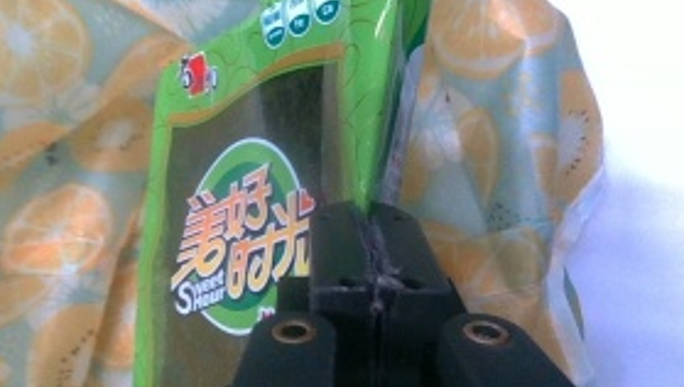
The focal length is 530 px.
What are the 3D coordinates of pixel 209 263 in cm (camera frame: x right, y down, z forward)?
(-4.1, 2.1, 16.0)

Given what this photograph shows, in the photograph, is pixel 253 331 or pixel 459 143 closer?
pixel 253 331

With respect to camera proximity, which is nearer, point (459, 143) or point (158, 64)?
point (459, 143)

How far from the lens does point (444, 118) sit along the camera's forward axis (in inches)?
6.83

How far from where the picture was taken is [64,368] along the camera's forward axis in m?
0.194

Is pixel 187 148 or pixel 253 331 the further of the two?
pixel 187 148

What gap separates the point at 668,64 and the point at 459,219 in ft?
0.409

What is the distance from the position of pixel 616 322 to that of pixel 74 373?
0.198m

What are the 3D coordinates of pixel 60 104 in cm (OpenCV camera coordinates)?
(-10.6, -3.4, 19.4)

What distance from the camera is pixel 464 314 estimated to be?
7.6 centimetres

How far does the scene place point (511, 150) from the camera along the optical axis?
0.477 ft

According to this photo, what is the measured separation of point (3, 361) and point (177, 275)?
8.5cm

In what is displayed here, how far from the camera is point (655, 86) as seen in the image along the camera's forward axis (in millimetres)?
216

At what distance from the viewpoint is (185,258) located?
169mm

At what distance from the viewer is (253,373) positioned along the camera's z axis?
0.063 m

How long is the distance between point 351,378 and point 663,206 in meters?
0.162

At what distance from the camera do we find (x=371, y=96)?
0.107 meters
